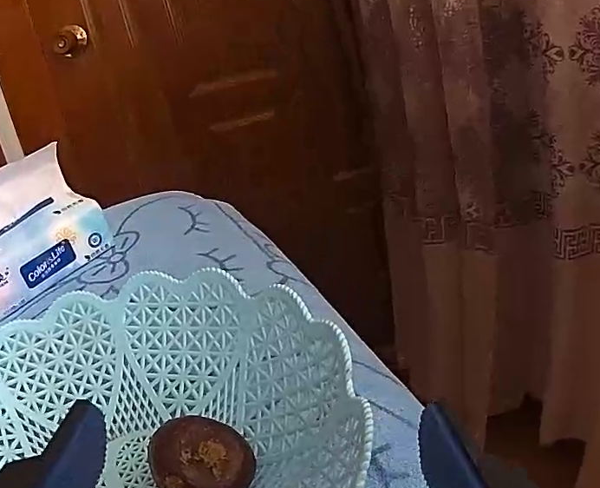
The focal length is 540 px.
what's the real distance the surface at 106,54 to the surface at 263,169 43.0 cm.
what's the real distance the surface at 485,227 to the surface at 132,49 78.9 cm.
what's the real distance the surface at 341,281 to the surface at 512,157 63.0 cm.
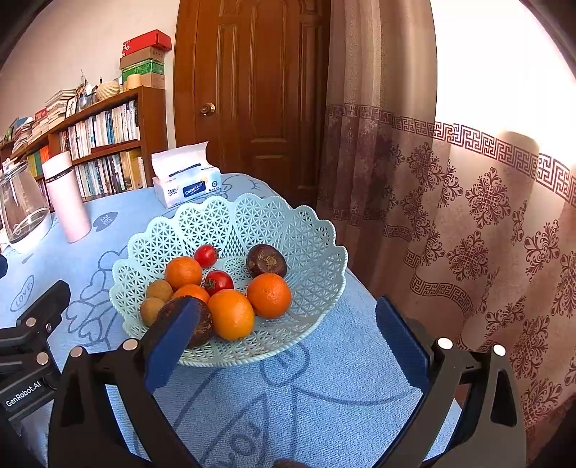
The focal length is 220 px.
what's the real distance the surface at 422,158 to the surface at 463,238 33.9 cm.
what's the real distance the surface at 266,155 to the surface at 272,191 72.3 cm.
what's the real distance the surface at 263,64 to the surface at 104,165 100.6 cm.
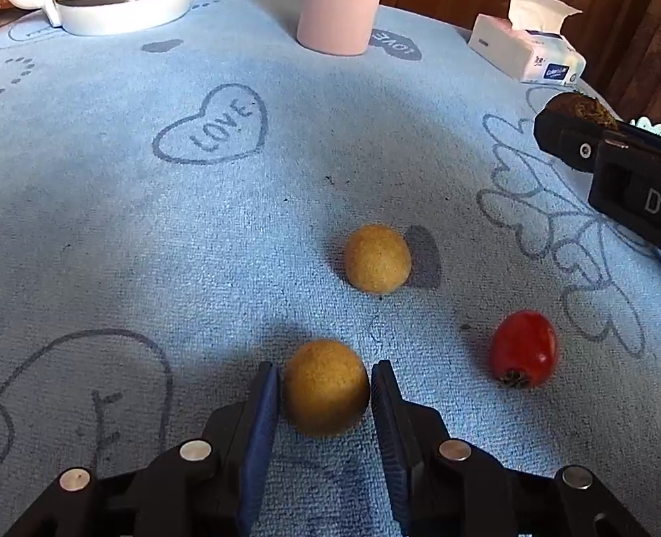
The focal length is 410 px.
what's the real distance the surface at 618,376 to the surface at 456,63 32.4 cm.
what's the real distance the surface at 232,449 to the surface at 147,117 19.2 cm.
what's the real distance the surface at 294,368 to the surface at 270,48 27.1 cm.
